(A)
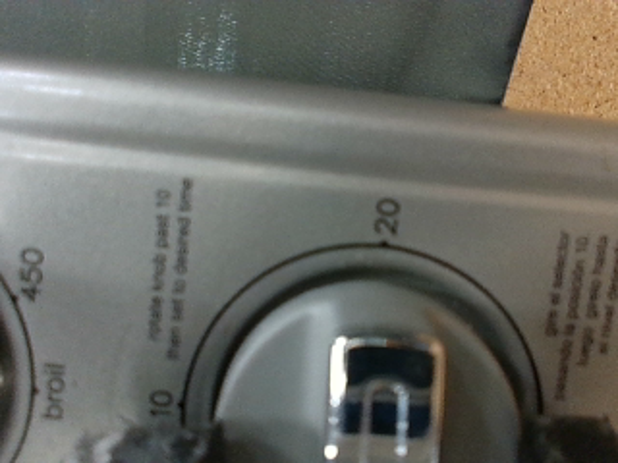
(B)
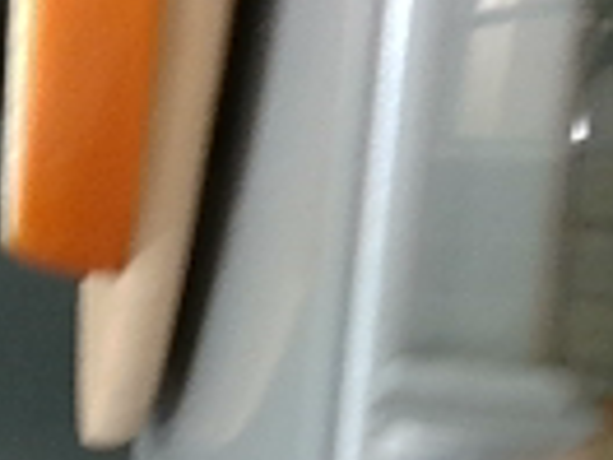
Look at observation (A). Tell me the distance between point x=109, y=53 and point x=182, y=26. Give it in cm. Roughly 4.5 centimetres
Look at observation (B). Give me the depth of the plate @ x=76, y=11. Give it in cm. Roughly 21.3 centimetres
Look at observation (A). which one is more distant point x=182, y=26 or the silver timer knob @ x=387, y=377 Point x=182, y=26
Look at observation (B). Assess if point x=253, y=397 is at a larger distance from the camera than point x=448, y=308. Yes
